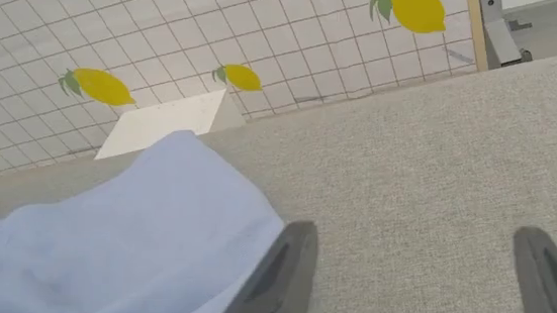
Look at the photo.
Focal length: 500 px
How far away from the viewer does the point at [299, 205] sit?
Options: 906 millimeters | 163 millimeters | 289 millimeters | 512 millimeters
289 millimeters
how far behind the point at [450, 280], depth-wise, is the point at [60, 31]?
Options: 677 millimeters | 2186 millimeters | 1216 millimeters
677 millimeters
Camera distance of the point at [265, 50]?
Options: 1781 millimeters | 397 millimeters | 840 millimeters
840 millimeters
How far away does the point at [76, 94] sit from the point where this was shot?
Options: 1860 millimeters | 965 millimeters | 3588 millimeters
965 millimeters
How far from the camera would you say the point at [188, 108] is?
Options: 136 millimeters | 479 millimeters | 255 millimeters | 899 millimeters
899 millimeters
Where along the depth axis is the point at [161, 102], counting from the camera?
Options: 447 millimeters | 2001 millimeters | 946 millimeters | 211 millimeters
946 millimeters
